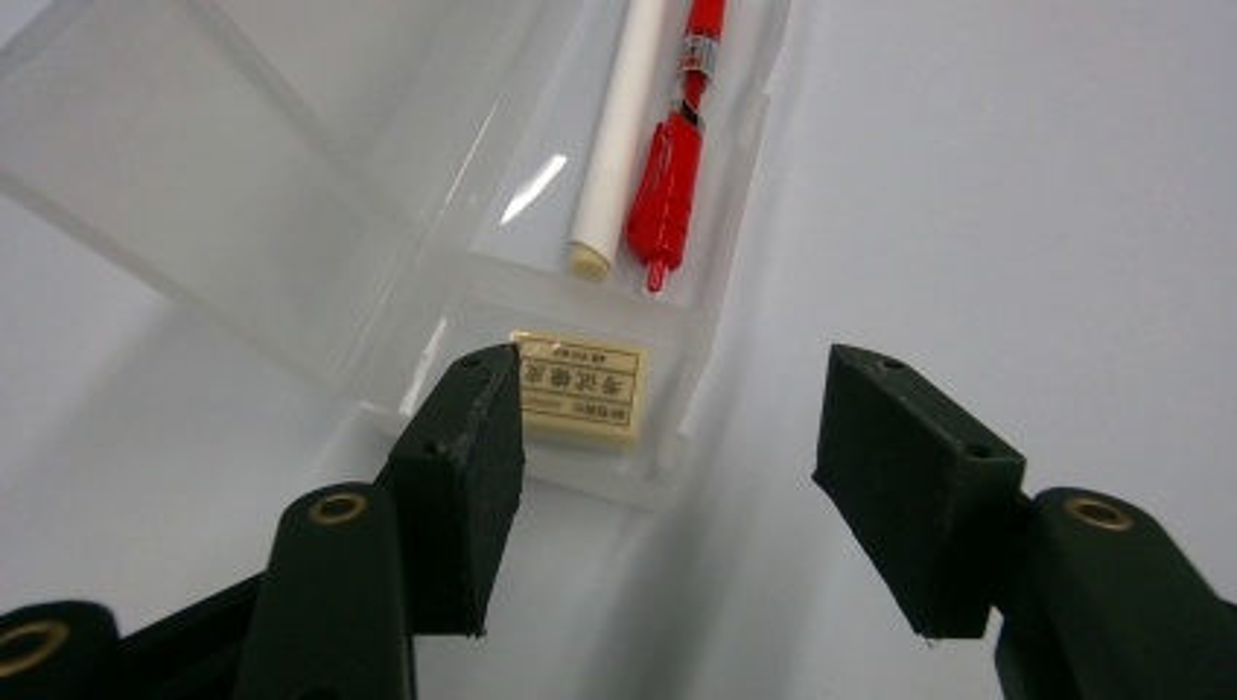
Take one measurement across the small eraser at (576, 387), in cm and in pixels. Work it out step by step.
Actual size ≈ 2.3 cm
Edges: (571, 441), (581, 343)
Size in pixels = √((581 - 571)² + (441 - 343)²) = 99 px
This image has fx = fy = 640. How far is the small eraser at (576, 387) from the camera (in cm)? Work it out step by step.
Depth = focal length × actual size / size in pixels = 640 × 2.3 / 99 = 14.9 cm
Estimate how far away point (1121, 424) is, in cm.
15.9
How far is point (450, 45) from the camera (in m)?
0.209
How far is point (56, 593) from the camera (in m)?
0.134
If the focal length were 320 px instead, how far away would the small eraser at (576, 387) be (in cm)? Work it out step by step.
Depth = focal length × actual size / size in pixels = 320 × 2.3 / 99 = 7.4 cm
